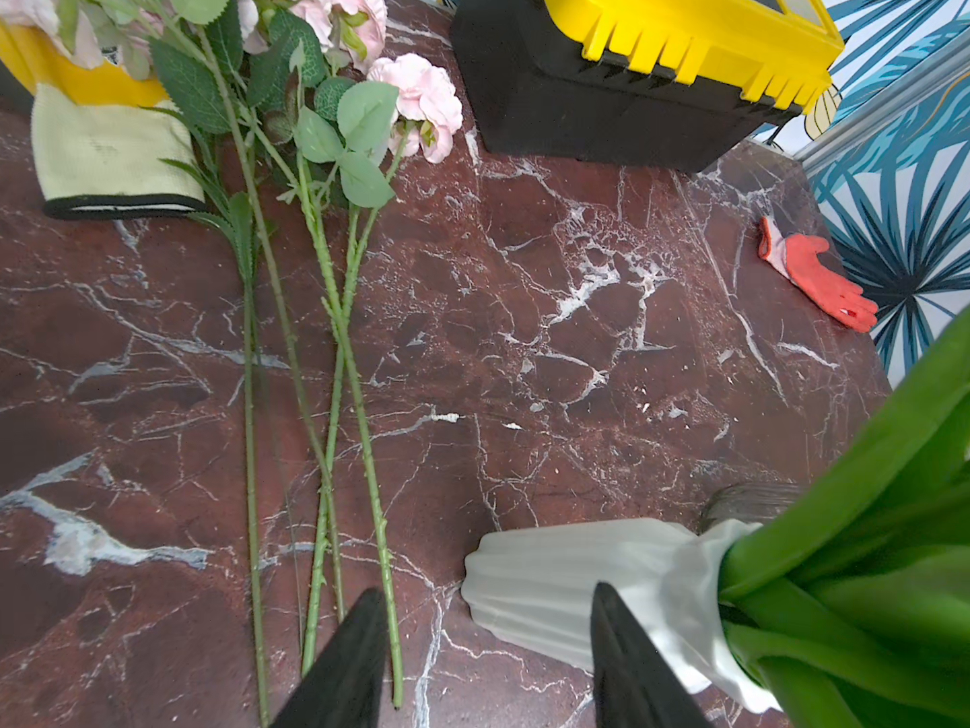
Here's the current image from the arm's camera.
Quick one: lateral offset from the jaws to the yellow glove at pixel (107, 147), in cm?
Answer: 21.9 centimetres left
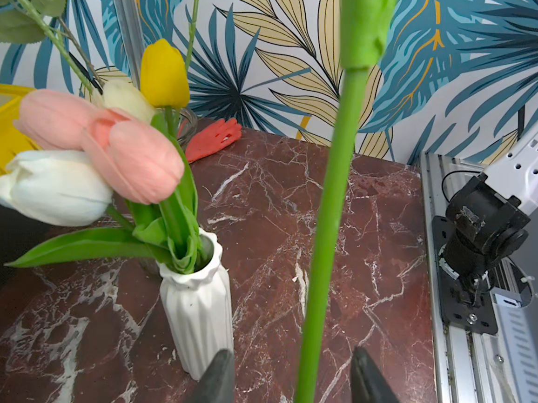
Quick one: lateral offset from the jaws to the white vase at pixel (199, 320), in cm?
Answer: 7.9 centimetres left
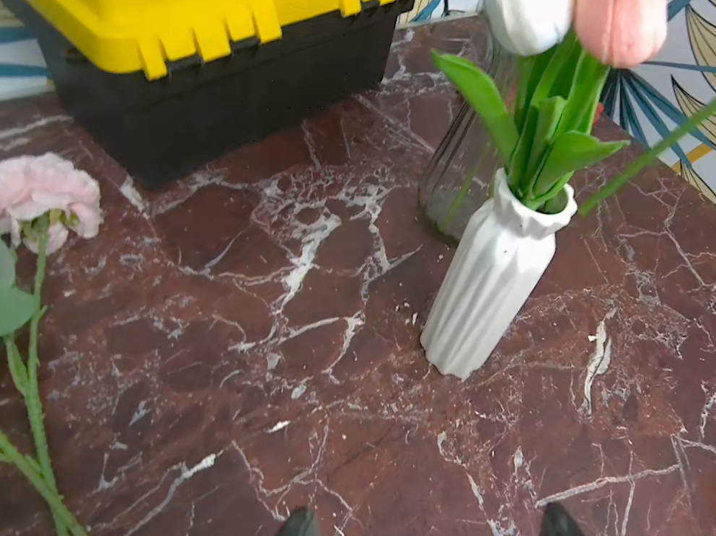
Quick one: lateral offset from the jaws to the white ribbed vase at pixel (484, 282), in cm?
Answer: 3.9 centimetres right
